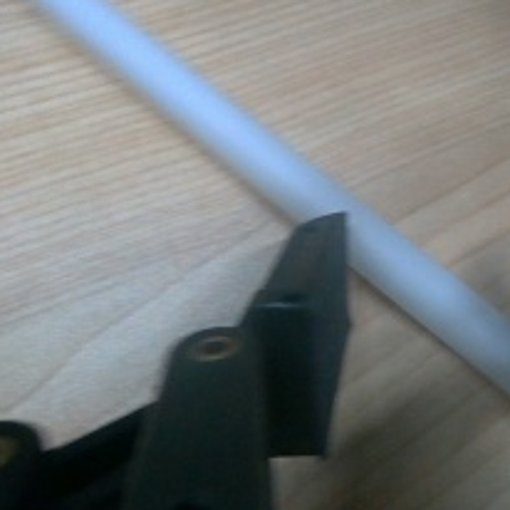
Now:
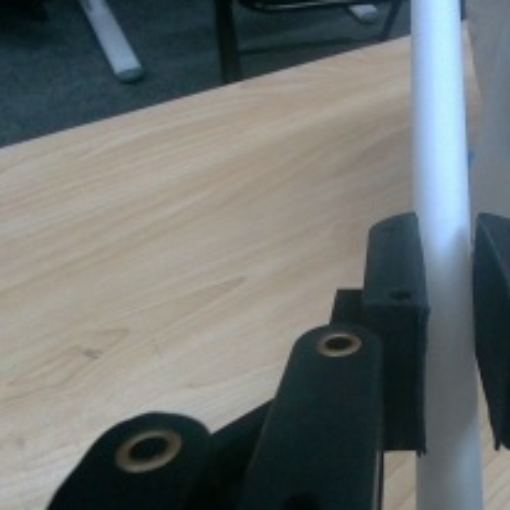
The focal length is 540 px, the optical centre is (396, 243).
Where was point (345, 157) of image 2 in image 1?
out of view
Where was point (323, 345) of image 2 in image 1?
on the gripper
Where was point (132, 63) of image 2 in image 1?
out of view
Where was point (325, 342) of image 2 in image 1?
on the gripper
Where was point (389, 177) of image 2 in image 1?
out of view
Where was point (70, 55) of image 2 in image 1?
out of view
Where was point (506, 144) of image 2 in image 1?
out of view
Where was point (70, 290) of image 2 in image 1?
out of view
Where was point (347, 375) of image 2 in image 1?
on the gripper
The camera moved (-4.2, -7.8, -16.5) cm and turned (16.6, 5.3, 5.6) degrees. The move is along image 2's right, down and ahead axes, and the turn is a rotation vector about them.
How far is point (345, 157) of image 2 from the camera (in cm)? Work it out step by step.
Match in image 1: out of view, so can't triangulate
Depth by eye ≈ 41.7 cm
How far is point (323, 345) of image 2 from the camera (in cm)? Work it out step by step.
Match in image 1: it moves with the camera, so can't triangulate
Depth by eye ≈ 7.2 cm
